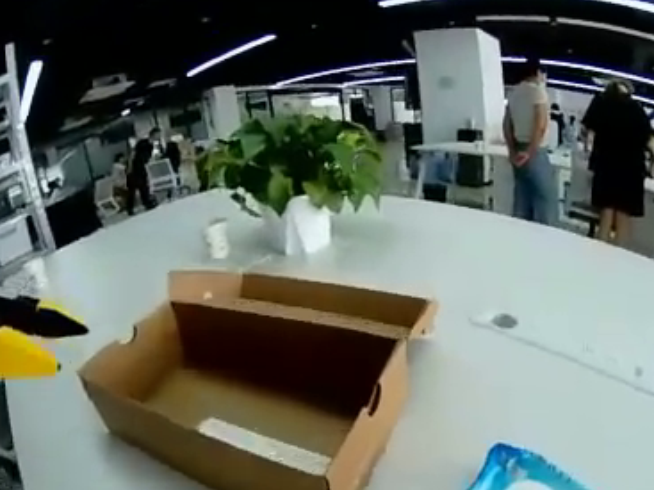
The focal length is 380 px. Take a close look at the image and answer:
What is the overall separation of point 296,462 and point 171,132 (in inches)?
256.67

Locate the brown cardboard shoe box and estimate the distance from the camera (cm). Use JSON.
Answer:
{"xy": [248, 405], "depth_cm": 36.1}

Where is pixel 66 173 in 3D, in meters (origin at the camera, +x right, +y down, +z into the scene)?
(-4.102, -1.460, 5.026)

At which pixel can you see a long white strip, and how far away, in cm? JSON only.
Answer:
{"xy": [569, 348], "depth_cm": 40.9}

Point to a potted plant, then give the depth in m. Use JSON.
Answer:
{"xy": [293, 173], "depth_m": 0.692}

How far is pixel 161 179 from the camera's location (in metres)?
4.958

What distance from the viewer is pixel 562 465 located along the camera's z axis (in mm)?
247

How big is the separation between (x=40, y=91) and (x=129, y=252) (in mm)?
5224

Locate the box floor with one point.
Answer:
[262, 444]

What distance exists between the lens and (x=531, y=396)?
0.338 metres

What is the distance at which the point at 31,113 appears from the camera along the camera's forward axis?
444.2cm

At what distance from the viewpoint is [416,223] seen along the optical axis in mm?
947

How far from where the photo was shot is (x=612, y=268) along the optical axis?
2.145ft

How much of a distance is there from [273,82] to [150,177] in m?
2.657

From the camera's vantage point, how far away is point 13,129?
1.562 meters

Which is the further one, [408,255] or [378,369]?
[408,255]

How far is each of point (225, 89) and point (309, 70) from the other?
1406 mm

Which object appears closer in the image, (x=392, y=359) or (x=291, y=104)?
(x=392, y=359)

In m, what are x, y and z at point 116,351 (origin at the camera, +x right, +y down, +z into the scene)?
(-0.230, 0.106, 0.353)

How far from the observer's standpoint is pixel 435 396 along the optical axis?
0.357 meters

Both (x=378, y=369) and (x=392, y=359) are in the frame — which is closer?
(x=392, y=359)
